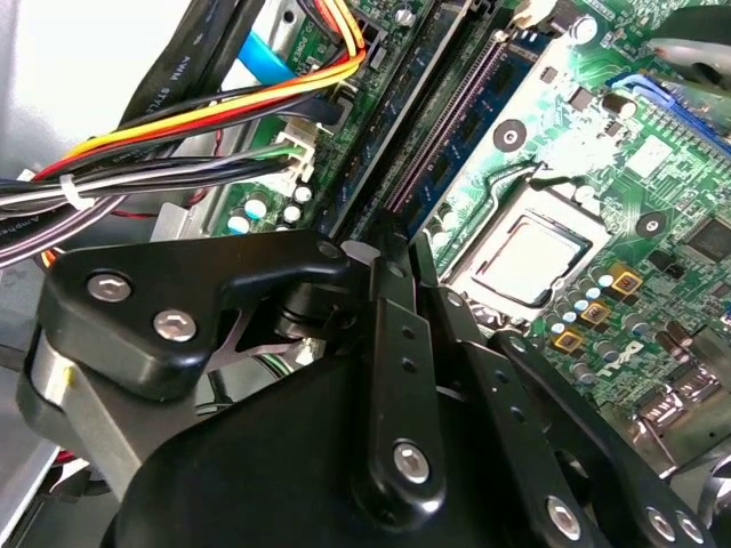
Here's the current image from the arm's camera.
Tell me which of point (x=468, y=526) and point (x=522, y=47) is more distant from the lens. point (x=522, y=47)
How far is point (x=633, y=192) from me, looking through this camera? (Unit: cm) 17.4
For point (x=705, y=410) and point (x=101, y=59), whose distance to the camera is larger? point (x=705, y=410)
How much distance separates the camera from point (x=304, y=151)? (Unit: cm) 14.0
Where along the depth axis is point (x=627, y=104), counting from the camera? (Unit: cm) 14.5
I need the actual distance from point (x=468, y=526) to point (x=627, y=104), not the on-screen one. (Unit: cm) 13.9
